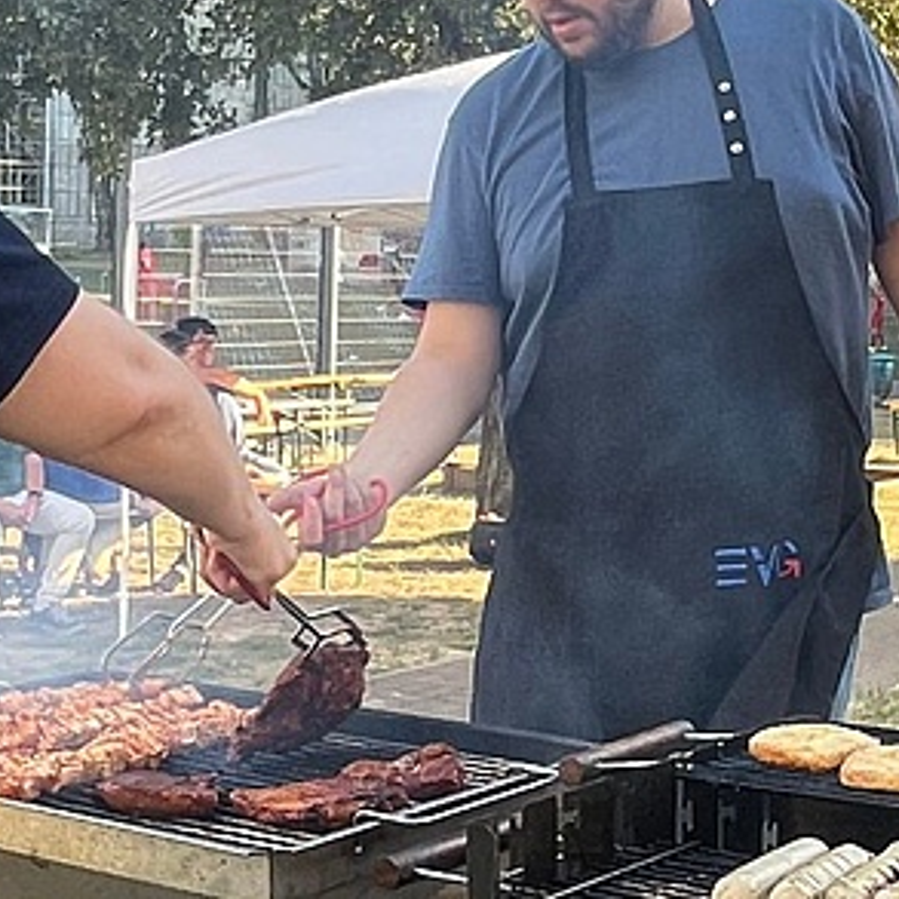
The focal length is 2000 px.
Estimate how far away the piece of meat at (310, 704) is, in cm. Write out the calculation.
Edges: (244, 757), (361, 641)
True size ≈ 23.4 cm
Size in pixels = sqrt((361 - 244)^2 + (757 - 641)^2) = 165 px
Depth = focal length * true size / size in pixels = 2000 * 23.4 / 165 = 283.6 cm
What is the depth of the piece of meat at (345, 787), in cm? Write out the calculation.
Edges: (237, 815), (464, 765)
True size ≈ 29.2 cm
Size in pixels = sqrt((464 - 237)^2 + (815 - 765)^2) = 232 px
Depth = focal length * true size / size in pixels = 2000 * 29.2 / 232 = 251.7 cm
